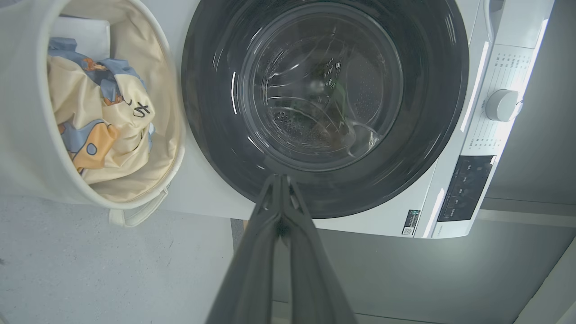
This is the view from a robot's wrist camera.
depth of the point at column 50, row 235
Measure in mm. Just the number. 414
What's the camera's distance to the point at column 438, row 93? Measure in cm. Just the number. 35.1
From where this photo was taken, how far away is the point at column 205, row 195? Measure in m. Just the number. 0.544
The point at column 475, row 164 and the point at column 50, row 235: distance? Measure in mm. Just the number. 848
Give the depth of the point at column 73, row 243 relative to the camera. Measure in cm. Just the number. 46.0
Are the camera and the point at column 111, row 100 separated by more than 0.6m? no
